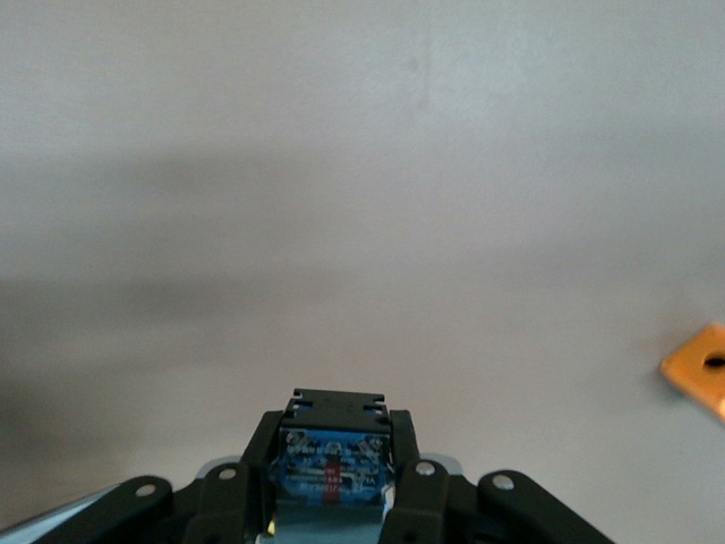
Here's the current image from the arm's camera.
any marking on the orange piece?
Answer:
It has a dark round hole or spot on its face.
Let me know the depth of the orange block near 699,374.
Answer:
Approx. 44.1 centimeters
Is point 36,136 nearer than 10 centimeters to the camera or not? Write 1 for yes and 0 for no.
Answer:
0
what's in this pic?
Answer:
A black gripper with a blue circuit board over a plain grey surface, with part of an orange block at the right edge.
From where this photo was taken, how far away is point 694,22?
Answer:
Approx. 36.5 centimeters
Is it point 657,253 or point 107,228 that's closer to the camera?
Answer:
Point 107,228
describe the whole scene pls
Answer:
The view looks onto a mostly bare, smooth grey surface with soft shadows, darker on the left. Black gripper parts with silver screws and an exposed blue circuit board come in from the bottom. An orange block with a dark hole or spot is cut off by the right edge.
